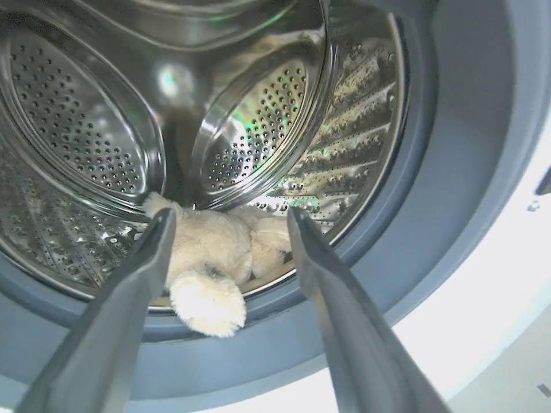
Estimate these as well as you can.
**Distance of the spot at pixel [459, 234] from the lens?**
8.1 in

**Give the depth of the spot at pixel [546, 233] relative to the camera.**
8.7 in

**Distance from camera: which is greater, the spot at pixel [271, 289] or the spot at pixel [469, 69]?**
the spot at pixel [271, 289]

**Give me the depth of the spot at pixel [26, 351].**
5.5 in

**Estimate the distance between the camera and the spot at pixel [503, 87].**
5.9 in

